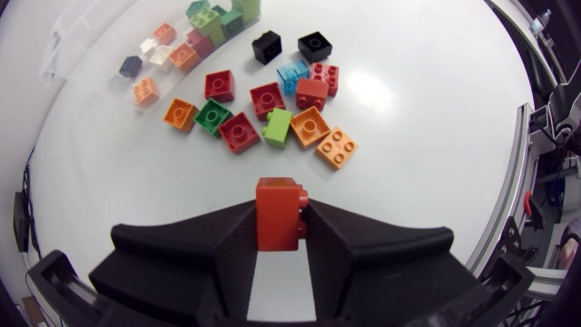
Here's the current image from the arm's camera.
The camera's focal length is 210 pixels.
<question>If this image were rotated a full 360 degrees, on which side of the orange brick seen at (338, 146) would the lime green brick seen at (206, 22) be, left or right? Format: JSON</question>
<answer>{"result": "left"}</answer>
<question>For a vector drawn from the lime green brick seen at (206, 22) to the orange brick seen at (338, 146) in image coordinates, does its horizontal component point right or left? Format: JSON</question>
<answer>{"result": "right"}</answer>
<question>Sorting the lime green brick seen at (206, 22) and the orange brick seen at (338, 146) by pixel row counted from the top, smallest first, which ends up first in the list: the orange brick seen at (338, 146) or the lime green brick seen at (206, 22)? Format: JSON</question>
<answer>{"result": "the lime green brick"}</answer>
